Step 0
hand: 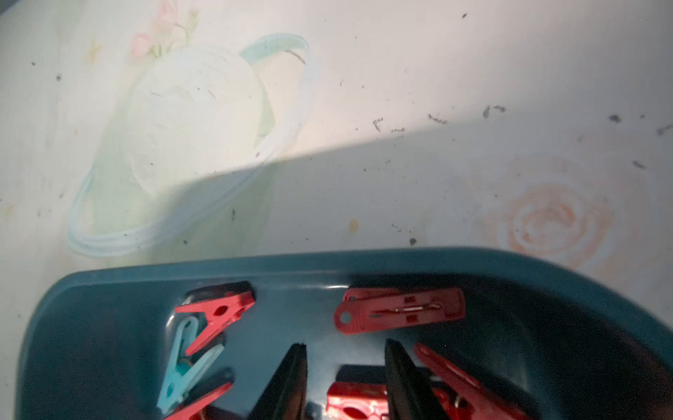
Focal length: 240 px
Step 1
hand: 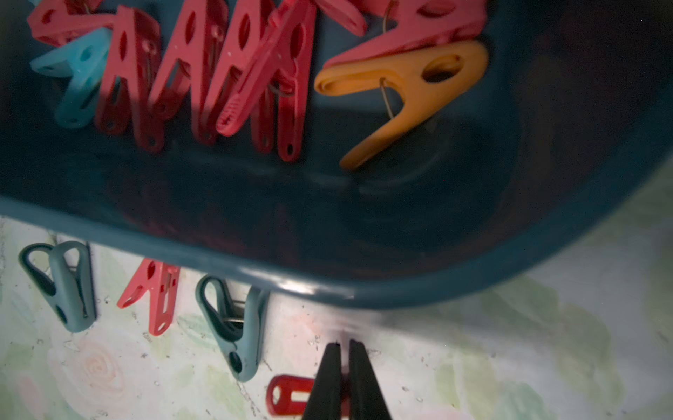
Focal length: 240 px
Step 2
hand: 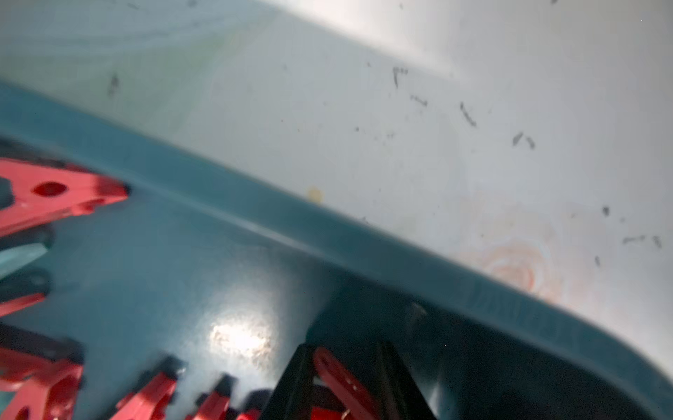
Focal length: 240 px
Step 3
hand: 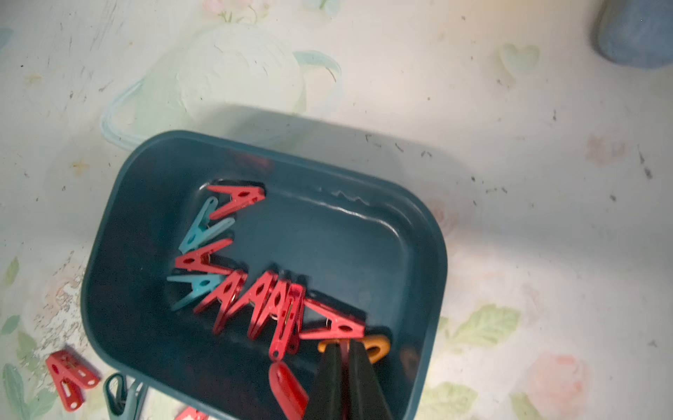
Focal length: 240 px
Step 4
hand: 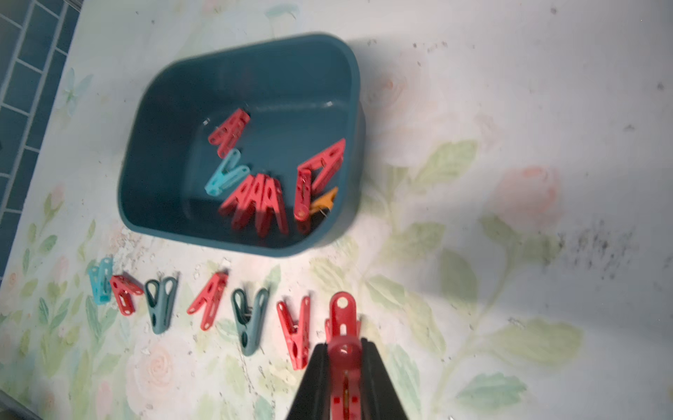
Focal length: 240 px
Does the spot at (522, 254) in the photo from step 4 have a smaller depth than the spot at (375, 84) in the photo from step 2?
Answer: no
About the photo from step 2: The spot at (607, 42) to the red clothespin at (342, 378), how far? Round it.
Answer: 16 centimeters
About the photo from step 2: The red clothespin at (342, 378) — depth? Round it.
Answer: 9 centimeters
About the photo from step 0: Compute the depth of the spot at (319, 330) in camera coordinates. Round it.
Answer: 13 centimeters
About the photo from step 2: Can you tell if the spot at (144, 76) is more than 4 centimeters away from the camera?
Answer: yes
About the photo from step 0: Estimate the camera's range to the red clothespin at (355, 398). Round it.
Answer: 12 centimeters
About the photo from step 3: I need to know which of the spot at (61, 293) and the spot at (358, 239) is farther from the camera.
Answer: the spot at (61, 293)
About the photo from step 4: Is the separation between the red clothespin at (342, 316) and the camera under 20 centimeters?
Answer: yes
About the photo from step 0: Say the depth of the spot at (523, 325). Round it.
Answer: 10 centimeters
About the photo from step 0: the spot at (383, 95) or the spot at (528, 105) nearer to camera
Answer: the spot at (528, 105)
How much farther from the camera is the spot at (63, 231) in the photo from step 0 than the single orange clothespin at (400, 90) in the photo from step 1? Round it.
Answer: 15 centimeters
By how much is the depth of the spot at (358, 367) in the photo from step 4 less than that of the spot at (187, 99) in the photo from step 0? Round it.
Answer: 10 centimeters
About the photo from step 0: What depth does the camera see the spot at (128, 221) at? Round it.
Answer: 20 centimeters
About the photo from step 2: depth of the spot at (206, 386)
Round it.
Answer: 10 centimeters
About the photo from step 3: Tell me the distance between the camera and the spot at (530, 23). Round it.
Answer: 22 centimeters
